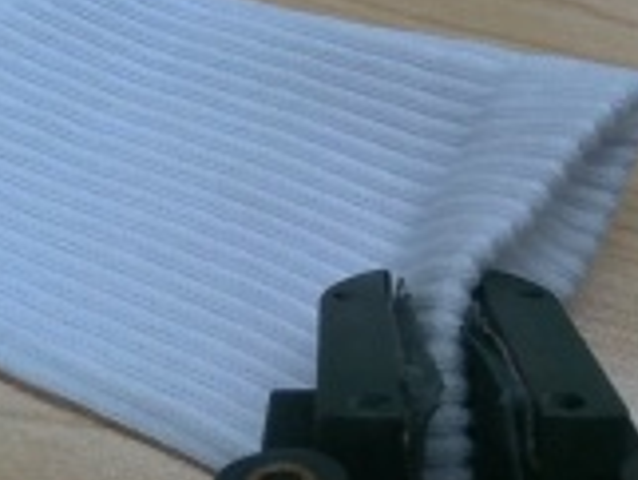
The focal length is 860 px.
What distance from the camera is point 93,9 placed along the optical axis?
0.501 feet

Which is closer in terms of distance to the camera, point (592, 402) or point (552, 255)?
point (592, 402)

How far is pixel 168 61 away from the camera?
14.6 cm

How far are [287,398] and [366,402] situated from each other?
0.011 m

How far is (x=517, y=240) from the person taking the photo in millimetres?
98

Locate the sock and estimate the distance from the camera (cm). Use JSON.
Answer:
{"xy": [112, 216], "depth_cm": 13.4}

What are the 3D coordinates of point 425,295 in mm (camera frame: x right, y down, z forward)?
(12, 6, 94)

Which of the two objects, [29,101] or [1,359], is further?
[29,101]

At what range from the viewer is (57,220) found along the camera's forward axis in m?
0.135

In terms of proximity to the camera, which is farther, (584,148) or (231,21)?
(231,21)

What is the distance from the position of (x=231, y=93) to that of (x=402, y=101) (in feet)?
0.105

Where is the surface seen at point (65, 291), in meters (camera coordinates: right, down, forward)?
(-0.037, 0.008, 0.129)

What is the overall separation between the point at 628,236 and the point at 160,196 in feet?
0.230

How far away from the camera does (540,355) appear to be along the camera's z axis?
7.9cm

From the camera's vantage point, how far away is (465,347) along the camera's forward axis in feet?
0.291

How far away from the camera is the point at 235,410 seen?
109 mm

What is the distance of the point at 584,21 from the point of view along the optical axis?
0.465ft

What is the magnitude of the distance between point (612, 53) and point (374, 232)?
2.27 inches
